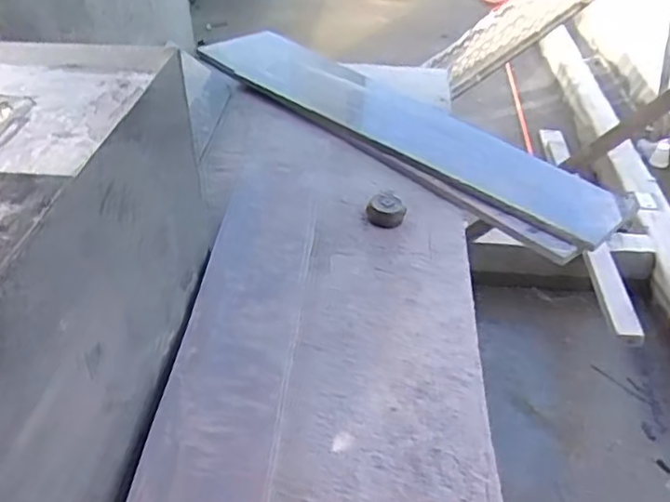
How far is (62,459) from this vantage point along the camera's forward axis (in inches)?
23.61

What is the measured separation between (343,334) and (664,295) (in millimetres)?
1546

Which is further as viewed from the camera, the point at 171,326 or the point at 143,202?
the point at 171,326

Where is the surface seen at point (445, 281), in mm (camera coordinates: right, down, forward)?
(195, 54, 1128)

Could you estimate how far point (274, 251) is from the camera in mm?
1072

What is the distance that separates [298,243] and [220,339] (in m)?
0.259

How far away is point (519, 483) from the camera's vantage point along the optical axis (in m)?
1.586

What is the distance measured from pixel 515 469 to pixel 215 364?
1.085 metres

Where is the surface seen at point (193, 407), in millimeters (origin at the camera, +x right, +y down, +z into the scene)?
(-175, 194, 788)

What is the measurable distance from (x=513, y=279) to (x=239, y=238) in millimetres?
1484

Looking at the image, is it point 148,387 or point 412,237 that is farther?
point 412,237

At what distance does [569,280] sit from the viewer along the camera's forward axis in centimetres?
229.0

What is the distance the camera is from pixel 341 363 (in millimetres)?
970

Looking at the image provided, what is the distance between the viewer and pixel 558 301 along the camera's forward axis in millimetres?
2308

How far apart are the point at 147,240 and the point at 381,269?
485 millimetres

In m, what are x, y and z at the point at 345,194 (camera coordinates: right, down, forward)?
(0.023, -0.119, 1.352)

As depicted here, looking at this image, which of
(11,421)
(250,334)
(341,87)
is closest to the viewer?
(11,421)

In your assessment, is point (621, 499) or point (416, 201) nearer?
point (416, 201)

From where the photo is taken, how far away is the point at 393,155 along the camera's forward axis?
148.2 cm

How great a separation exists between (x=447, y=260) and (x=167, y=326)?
1.746ft

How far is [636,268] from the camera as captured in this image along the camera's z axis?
2190mm

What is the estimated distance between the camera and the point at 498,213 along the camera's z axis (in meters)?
1.264

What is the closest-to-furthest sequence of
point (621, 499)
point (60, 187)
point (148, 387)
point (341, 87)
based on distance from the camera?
point (60, 187)
point (148, 387)
point (621, 499)
point (341, 87)
